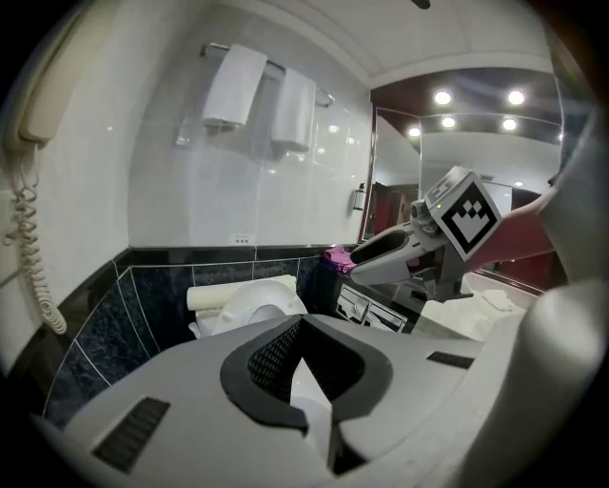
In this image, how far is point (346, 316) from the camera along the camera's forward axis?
622mm

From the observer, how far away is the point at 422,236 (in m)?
0.139

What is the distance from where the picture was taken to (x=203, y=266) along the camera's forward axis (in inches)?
18.18

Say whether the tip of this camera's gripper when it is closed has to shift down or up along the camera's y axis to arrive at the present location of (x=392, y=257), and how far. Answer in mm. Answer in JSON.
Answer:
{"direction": "up", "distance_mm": 34}

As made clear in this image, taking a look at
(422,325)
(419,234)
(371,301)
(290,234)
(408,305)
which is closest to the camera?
(419,234)

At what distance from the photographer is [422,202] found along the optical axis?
15.0cm

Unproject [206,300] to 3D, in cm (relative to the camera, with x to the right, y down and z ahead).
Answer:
(-31.5, 19.6, 41.0)

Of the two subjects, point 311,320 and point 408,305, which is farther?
point 408,305

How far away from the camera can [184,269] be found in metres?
0.423

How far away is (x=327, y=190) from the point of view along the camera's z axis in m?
0.709

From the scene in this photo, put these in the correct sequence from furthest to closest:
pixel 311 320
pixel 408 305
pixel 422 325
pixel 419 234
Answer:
pixel 408 305
pixel 422 325
pixel 419 234
pixel 311 320

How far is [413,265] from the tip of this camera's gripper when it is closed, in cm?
12.7

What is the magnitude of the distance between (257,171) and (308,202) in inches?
10.70

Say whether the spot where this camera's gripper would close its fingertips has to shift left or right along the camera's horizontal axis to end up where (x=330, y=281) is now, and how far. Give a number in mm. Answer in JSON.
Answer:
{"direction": "right", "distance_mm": 142}

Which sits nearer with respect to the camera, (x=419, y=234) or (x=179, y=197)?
(x=419, y=234)

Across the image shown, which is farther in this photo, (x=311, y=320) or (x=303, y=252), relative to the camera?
(x=303, y=252)

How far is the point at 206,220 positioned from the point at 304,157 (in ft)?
1.568

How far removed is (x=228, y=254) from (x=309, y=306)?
23.29 inches

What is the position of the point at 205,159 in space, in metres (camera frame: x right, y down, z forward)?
(-0.317, -0.272, 0.383)

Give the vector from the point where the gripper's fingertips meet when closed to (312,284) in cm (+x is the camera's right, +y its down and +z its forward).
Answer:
(5.7, 19.4, 70.2)

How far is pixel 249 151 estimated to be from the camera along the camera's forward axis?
1.500 ft

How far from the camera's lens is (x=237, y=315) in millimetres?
365

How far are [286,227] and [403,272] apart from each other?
0.524m

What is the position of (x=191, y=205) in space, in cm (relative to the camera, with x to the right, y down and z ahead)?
(-36.0, -12.0, 39.8)

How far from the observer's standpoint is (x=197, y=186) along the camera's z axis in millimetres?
394

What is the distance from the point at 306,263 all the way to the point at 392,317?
1.526 ft

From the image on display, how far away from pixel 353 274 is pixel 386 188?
96.9cm
